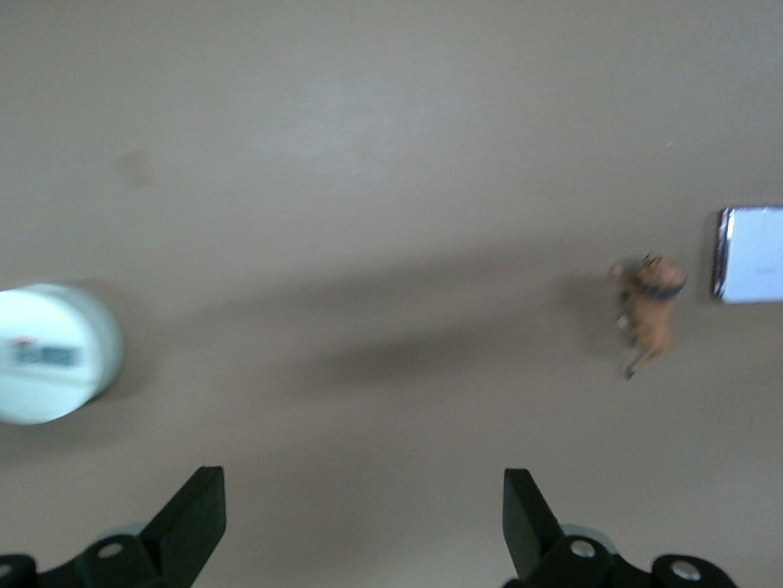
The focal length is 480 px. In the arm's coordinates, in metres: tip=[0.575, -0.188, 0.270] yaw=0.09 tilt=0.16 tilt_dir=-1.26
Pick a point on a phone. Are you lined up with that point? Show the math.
Phone: at (750, 254)
Spot straight below the gripper: (372, 294)
Error right in the picture ~ 0.349 m
Error up in the picture ~ 0.029 m
Picture right, in the arm's axes = (cos(yaw), sin(yaw)) = (cos(0.09), sin(0.09)) = (0.996, 0.090)
Picture up, in the arm's axes = (-sin(yaw), cos(yaw)) = (-0.090, 0.996)
Move = error right * picture right + error up * picture up = 0.349 * (0.996, 0.090) + 0.029 * (-0.090, 0.996) = (0.345, 0.060) m
New position = tip + move = (0.575, -0.188) + (0.345, 0.060) = (0.920, -0.128) m
Distance to move = sqrt(0.345**2 + 0.060**2) = 0.350 m
Lined up (within 0.02 m)? 0.350 >= 0.02, so no
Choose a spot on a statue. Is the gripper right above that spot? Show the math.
Statue: at (647, 306)
Spot straight below the gripper: (372, 294)
Error right in the picture ~ 0.235 m
Error up in the picture ~ -0.008 m
Picture right, in the arm's axes = (cos(yaw), sin(yaw)) = (cos(0.09), sin(0.09)) = (0.996, 0.090)
Picture up, in the arm's axes = (-sin(yaw), cos(yaw)) = (-0.090, 0.996)
Move = error right * picture right + error up * picture up = 0.235 * (0.996, 0.090) + (-0.008) * (-0.090, 0.996) = (0.235, 0.013) m
New position = tip + move = (0.575, -0.188) + (0.235, 0.013) = (0.810, -0.175) m
Distance to move = sqrt(0.235**2 + 0.013**2) = 0.235 m
Lined up (within 0.02 m)? 0.235 >= 0.02, so no
